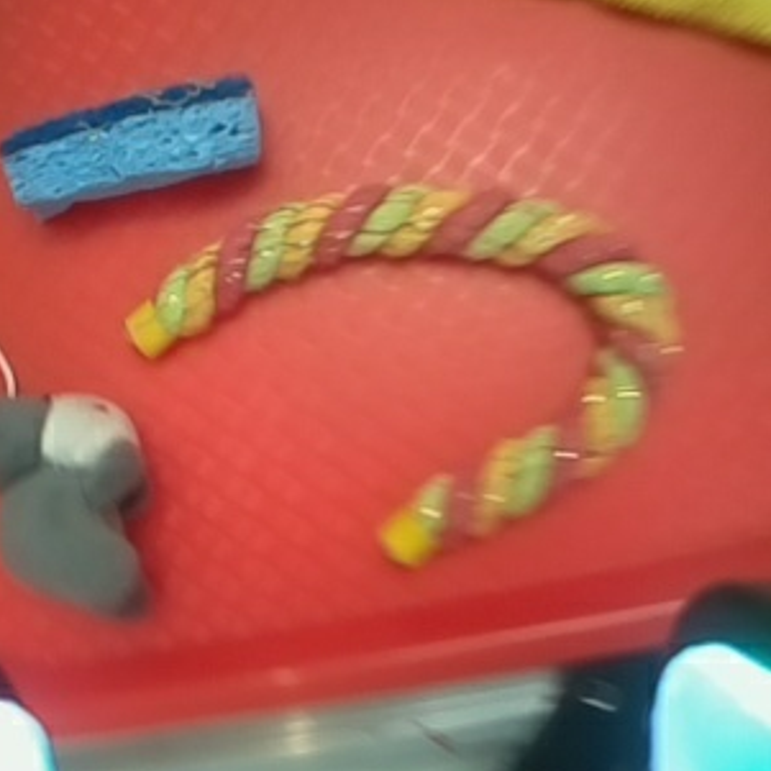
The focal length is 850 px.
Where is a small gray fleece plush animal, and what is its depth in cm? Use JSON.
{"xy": [62, 462], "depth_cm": 21.1}
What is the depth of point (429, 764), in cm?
23.4
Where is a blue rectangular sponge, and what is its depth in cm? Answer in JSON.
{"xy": [160, 139], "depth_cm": 21.2}
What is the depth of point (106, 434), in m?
0.214
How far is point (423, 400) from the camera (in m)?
0.233
